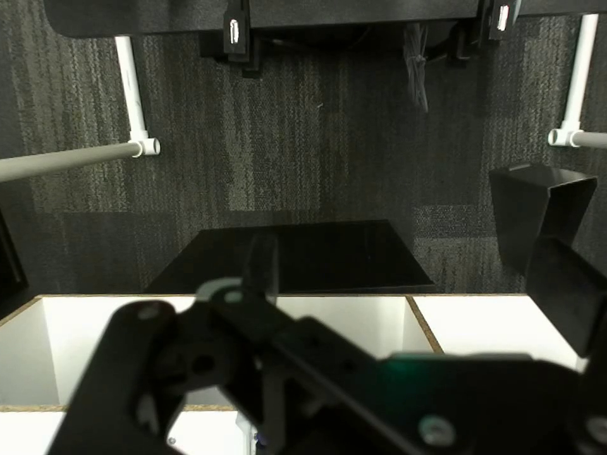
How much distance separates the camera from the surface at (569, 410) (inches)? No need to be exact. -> 3 inches.
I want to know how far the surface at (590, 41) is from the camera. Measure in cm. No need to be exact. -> 109 centimeters.
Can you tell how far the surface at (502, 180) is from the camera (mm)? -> 1125 millimeters.
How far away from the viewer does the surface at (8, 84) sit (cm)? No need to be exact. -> 117 centimeters.
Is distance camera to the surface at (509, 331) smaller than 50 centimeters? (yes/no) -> No.
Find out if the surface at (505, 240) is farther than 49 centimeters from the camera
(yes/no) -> Yes.
